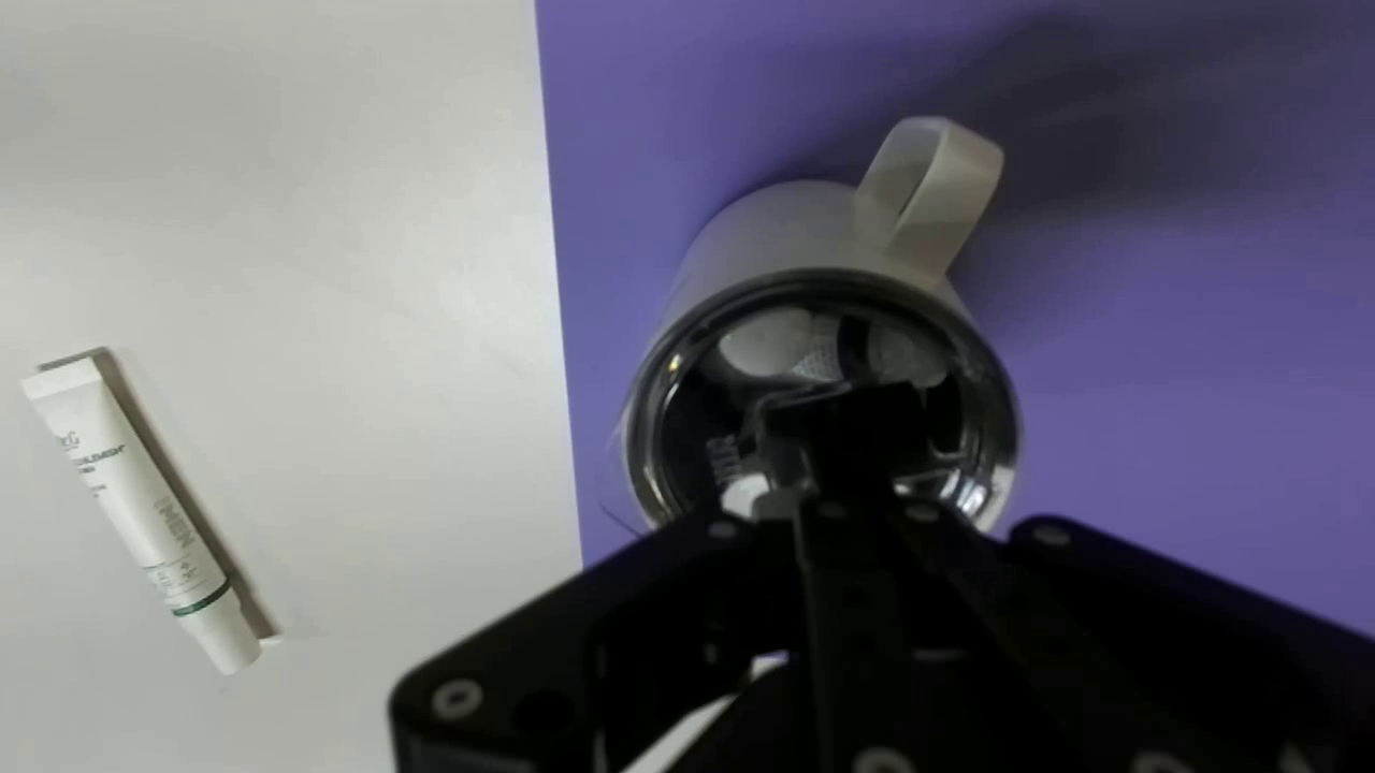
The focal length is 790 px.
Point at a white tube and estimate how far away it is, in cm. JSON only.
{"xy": [134, 505], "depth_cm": 30.6}
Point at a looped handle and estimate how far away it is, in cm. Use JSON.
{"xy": [951, 204], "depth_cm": 16.0}
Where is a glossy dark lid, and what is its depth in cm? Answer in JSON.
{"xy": [791, 344], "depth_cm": 17.1}
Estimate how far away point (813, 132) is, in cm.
23.5
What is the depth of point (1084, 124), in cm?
22.7
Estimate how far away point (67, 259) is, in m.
0.28
